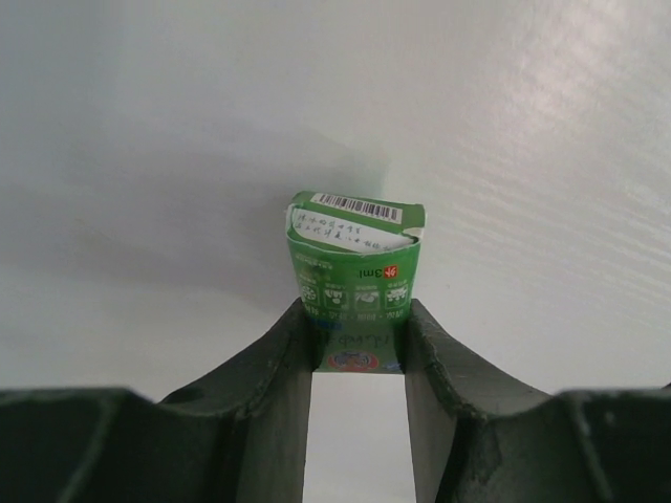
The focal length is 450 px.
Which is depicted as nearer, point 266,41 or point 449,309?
point 266,41

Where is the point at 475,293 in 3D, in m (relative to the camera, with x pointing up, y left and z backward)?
(-0.015, -0.049, -0.156)

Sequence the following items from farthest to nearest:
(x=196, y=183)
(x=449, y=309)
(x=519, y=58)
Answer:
1. (x=449, y=309)
2. (x=196, y=183)
3. (x=519, y=58)

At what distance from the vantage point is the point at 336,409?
0.200 meters

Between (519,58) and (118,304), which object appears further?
(118,304)

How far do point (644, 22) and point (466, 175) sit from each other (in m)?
0.055

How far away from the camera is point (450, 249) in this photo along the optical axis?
0.144m

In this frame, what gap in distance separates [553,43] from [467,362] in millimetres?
78

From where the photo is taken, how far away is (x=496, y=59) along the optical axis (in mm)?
108

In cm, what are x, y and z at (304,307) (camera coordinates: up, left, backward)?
(-1.6, 0.8, -12.8)

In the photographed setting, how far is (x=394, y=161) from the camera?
0.415 ft

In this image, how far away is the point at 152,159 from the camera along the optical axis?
12.9 centimetres

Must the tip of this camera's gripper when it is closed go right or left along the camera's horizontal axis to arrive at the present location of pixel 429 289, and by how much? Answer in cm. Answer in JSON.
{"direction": "right", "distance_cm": 2.5}

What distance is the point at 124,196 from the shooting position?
0.450 feet

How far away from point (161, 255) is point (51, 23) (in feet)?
0.226

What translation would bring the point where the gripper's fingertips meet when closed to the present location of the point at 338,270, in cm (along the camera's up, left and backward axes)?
(1.4, 0.7, 4.0)

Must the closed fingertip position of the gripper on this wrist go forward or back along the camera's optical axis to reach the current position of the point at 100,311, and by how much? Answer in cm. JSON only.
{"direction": "forward", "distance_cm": 1.8}

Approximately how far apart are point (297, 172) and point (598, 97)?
82mm

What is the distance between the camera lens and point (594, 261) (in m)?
0.145

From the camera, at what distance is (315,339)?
0.132 metres

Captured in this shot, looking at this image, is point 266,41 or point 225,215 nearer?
point 266,41

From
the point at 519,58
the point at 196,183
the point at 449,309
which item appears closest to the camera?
the point at 519,58

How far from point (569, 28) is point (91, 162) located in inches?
5.10

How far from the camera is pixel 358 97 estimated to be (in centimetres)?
11.6

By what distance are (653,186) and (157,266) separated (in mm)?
157

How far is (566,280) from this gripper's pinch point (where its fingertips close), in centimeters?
7.2

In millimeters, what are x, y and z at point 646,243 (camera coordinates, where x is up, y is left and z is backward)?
(3, -101, -139)
